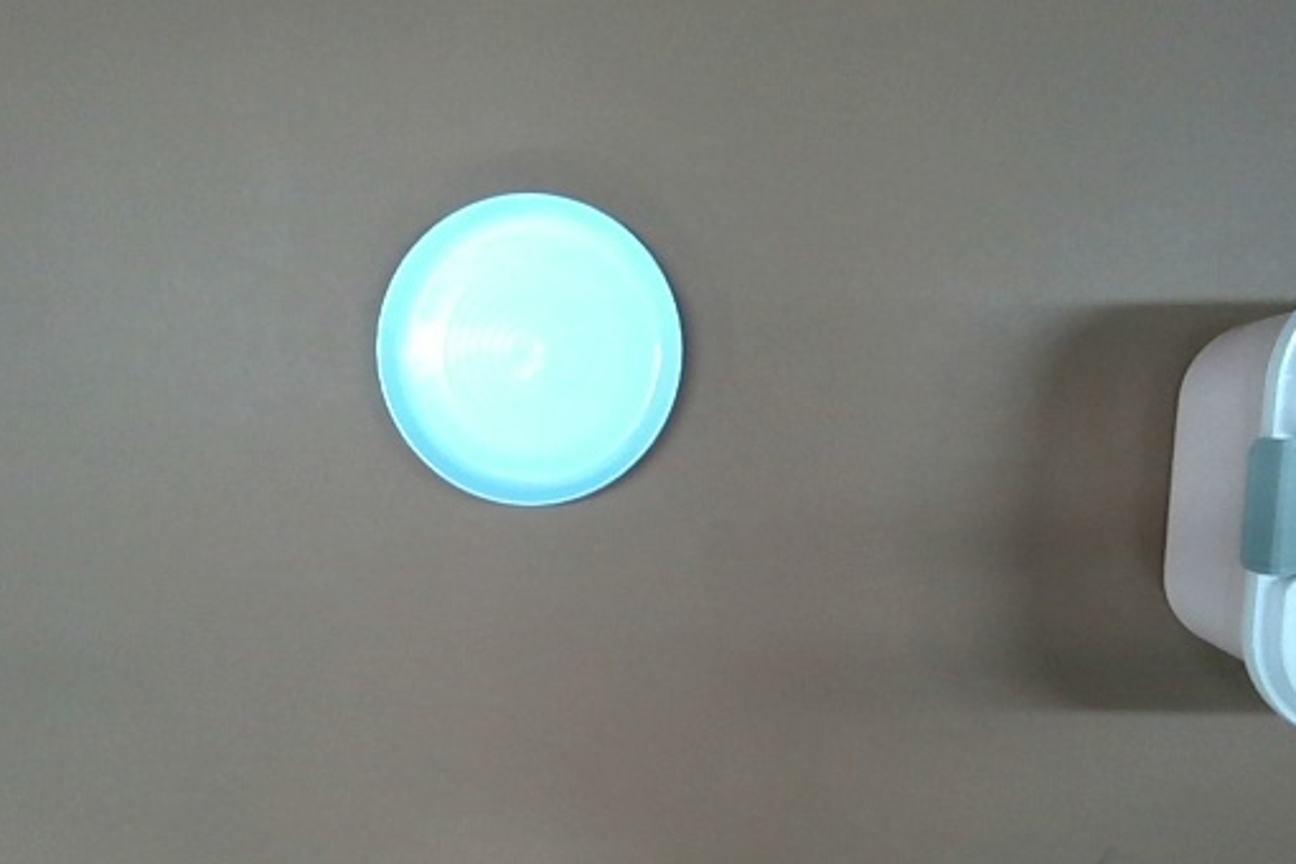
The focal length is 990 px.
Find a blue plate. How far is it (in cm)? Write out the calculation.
Pixel: (527, 326)
Endpoints: (531, 194), (531, 504)
Size in the image = 504 - 194 = 310 px
Real size: about 18.5 cm
Distance from the camera = focal length * real size / size in the image = 990 * 18.5 / 310 = 59.1 cm
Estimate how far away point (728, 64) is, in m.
0.58
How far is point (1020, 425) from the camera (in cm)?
61.2
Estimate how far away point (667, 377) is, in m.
0.60
